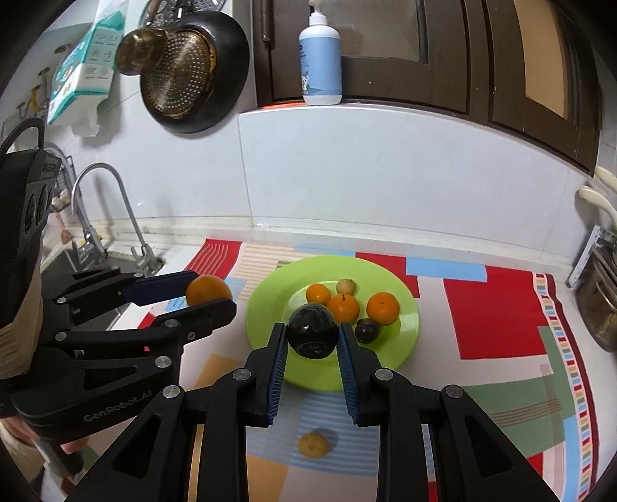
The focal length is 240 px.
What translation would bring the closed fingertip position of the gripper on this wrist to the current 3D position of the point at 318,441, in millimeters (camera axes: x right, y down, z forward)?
(4, 115, 34)

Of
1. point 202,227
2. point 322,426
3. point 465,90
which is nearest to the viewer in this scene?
point 322,426

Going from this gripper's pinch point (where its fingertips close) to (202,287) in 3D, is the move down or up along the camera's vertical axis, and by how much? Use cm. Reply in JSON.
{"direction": "up", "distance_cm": 2.2}

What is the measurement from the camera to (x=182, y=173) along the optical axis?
1.259 feet

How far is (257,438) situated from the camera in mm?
184

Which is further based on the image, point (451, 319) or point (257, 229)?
point (257, 229)

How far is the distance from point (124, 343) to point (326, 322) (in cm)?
9.6

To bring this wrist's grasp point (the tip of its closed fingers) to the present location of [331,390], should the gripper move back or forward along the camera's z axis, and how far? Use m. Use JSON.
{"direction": "forward", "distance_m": 0.081}

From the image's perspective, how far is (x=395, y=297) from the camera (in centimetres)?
27.7

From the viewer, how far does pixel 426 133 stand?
10.50 inches

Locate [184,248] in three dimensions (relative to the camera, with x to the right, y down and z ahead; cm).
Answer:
(-27.6, -3.7, 46.1)

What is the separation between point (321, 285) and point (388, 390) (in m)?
0.242

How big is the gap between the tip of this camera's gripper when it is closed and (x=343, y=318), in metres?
0.153

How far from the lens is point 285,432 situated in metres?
0.190

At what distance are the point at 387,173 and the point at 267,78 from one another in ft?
0.868

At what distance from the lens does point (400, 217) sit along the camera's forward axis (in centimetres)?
35.8

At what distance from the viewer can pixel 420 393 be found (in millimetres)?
70

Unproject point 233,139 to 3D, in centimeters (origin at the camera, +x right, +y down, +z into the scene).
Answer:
(-12.6, -20.2, 33.0)

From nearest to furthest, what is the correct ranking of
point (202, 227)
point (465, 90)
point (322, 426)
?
1. point (322, 426)
2. point (465, 90)
3. point (202, 227)

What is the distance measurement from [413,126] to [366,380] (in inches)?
12.74

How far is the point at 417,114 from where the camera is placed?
0.254 metres

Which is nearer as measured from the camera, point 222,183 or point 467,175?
point 467,175

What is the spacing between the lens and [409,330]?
10.23 inches

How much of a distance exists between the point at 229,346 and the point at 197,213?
29.4 centimetres

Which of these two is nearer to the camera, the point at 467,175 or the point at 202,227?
the point at 467,175

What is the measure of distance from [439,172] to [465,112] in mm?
139

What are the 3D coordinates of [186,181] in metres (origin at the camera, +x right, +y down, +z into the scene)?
(-0.244, -0.163, 0.394)
